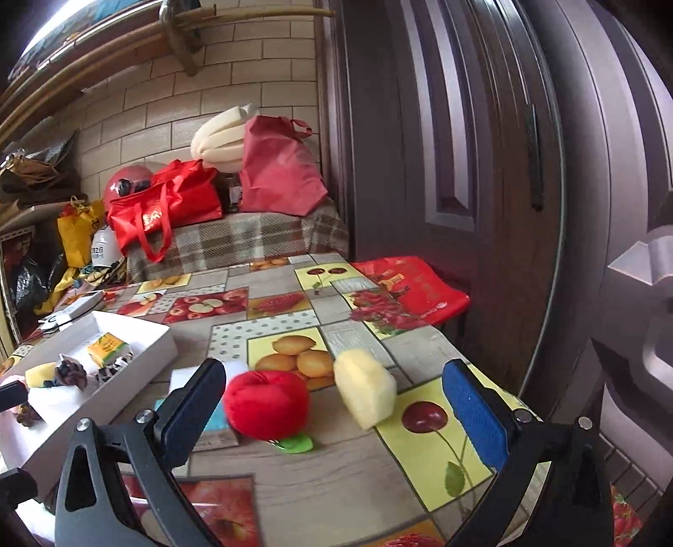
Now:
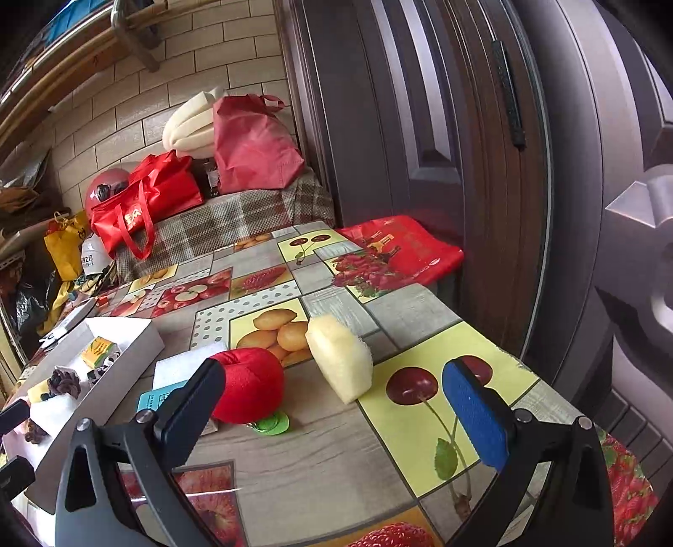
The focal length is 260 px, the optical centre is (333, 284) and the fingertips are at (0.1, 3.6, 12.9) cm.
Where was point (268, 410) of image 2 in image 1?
[292, 429]
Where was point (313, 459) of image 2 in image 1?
[333, 476]
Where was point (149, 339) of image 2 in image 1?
[165, 346]
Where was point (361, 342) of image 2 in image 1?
[388, 375]
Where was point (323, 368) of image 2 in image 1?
[347, 395]
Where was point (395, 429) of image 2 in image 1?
[409, 453]
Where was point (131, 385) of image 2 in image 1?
[141, 388]
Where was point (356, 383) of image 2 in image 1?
[380, 411]
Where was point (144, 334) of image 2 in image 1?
[161, 340]
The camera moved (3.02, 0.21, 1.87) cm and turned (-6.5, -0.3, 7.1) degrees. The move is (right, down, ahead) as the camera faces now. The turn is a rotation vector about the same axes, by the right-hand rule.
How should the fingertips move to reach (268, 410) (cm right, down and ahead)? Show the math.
Match in image 1: (292, 429)
Lens distortion: too large to triangulate
Depth ≈ 16.3 cm
Right of the camera ≈ -4.6 cm
Down from the camera ≈ 8.8 cm
From the fingertips = (right, down, depth) - fingertips = (-4.6, 8.8, 16.3) - (0.1, 3.6, 12.9) = (-4.7, 5.2, 3.4) cm
Is that point where the fingertips would close? no
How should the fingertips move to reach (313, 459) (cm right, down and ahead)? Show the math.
Match in image 1: (333, 476)
Lens distortion: too large to triangulate
Depth ≈ 14.1 cm
Right of the camera ≈ -1.3 cm
Down from the camera ≈ 11.4 cm
From the fingertips = (right, down, depth) - fingertips = (-1.3, 11.4, 14.1) - (0.1, 3.6, 12.9) = (-1.4, 7.8, 1.2) cm
Is that point where the fingertips would close? no
